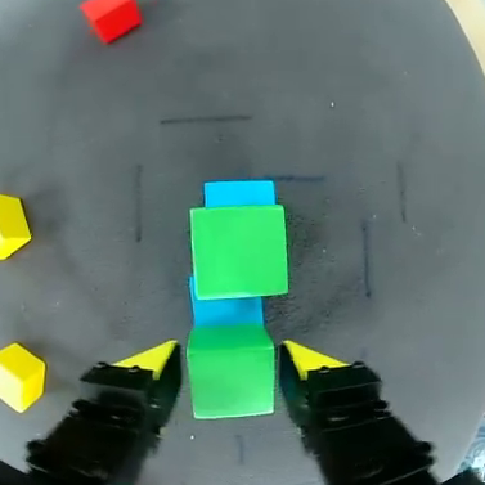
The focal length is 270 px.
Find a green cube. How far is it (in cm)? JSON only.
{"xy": [238, 242], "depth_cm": 8.5}
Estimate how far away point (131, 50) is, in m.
0.135
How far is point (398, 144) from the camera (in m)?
0.150
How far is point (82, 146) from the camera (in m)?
0.134
